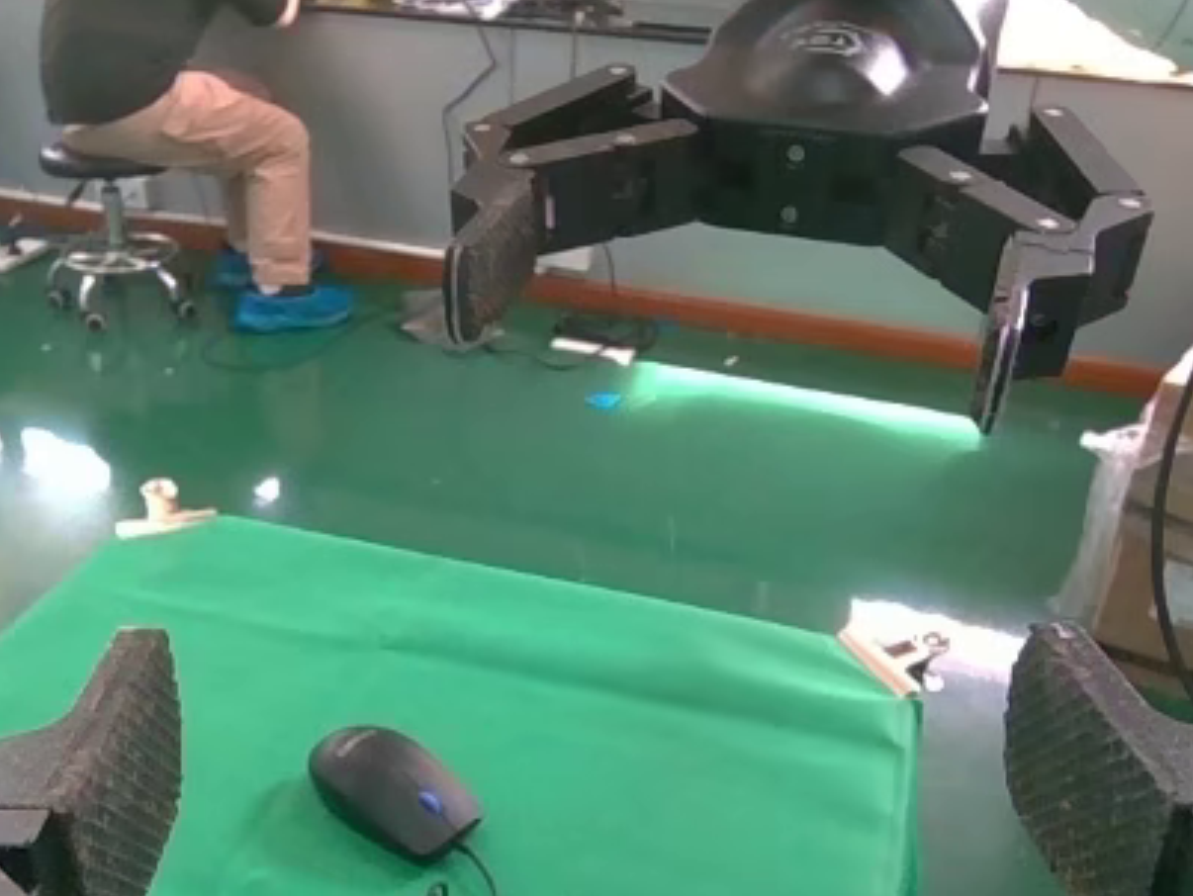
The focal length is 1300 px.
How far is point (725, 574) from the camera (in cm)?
241.9
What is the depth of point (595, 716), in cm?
80.8
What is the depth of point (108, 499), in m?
2.65
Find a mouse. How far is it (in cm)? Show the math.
Position in the image: (393, 787)
Endpoints: (333, 732), (451, 850)
Span in pixels = sqrt((451 - 333)**2 + (850 - 732)**2) = 167 px
Actual span ~ 8.9 cm
Depth = focal length * actual span / span in pixels = 1300 * 8.9 / 167 = 69.3 cm
